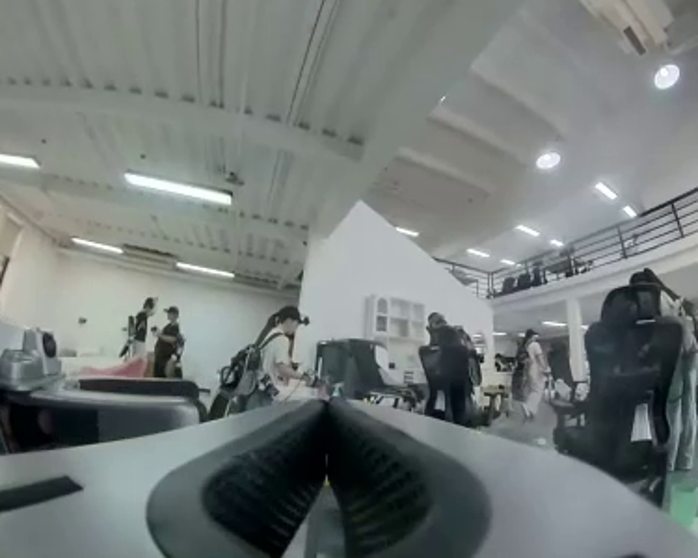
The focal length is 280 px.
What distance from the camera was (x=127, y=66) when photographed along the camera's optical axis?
4.954 ft

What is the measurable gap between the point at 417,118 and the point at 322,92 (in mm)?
761

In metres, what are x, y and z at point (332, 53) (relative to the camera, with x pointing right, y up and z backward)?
(-0.092, 1.532, -1.572)

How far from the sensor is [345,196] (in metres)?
2.867

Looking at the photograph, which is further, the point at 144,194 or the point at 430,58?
the point at 144,194

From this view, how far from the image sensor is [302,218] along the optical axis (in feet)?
12.620

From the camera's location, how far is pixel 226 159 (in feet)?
8.840

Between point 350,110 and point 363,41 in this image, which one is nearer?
point 363,41

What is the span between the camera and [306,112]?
2.106 metres

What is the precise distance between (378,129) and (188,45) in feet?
5.265

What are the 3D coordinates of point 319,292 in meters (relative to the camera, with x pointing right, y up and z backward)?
(-0.402, -0.193, -3.801)

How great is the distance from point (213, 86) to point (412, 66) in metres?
1.548

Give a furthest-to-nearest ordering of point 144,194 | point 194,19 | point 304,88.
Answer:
point 144,194 → point 304,88 → point 194,19

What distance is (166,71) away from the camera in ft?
5.339

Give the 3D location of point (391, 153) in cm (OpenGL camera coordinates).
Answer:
(36.4, 103.2, -218.1)

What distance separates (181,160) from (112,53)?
1.402 meters

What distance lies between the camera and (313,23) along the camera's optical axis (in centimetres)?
136.5

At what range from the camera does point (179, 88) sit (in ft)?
5.894

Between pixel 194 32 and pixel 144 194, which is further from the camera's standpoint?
pixel 144 194

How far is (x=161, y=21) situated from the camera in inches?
48.33

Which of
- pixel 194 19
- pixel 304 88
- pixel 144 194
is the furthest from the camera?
pixel 144 194

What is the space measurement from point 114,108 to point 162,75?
59.4cm

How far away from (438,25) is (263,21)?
1.107m
